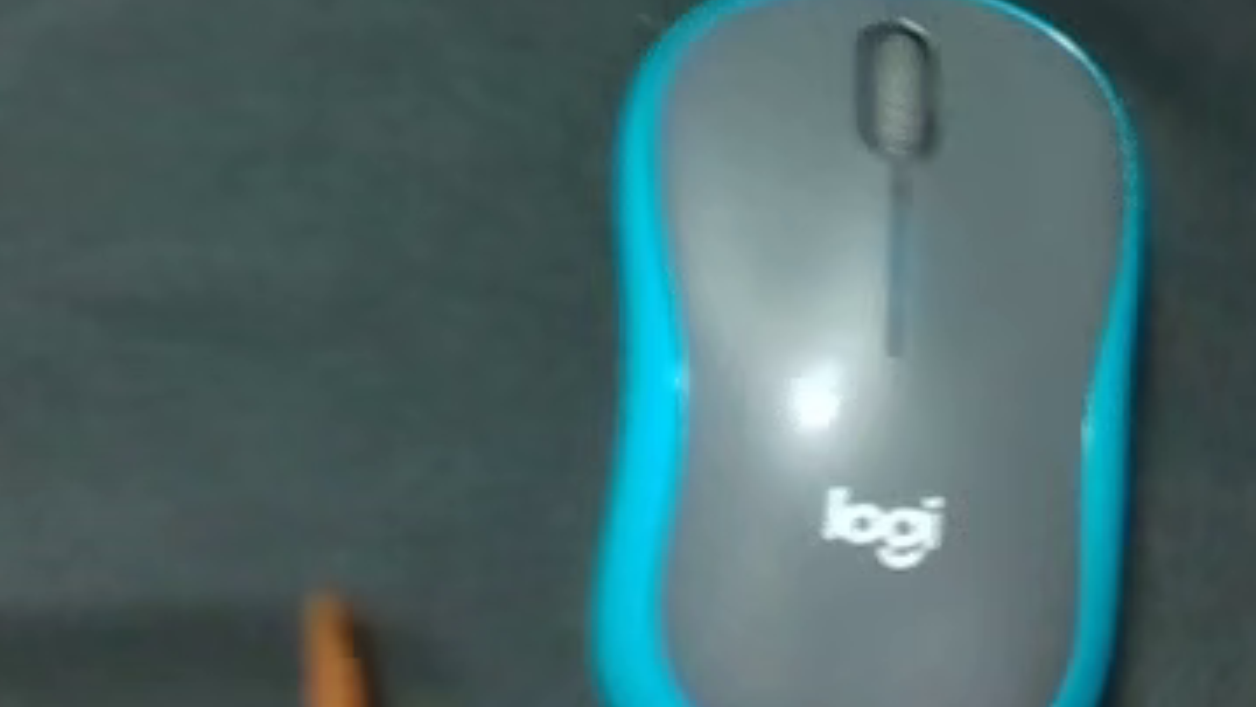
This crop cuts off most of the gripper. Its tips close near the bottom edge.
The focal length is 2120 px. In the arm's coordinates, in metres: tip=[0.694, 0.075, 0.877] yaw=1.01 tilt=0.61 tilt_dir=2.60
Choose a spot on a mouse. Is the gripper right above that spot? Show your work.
Mouse: pixel (876, 169)
Going straight down, the gripper lands at: (584, 656)
Gap right in the picture ≈ 0.031 m
Gap up in the picture ≈ 0.049 m
Picture right, in the arm's axes = (cos(yaw), sin(yaw)) = (cos(1.01), sin(1.01)) = (0.532, 0.847)
Picture up, in the arm's axes = (-sin(yaw), cos(yaw)) = (-0.847, 0.532)
Move = gap right × picture right + gap up × picture up = 0.031 × (0.532, 0.847) + 0.049 × (-0.847, 0.532) = (-0.025, 0.052) m
Target = tip + move = (0.694, 0.075) + (-0.025, 0.052) = (0.669, 0.127) m
Distance to move = √((-0.025)² + 0.052²) = 0.058 m
Lined up (within 0.02 m)? 0.058 ≥ 0.02, so no
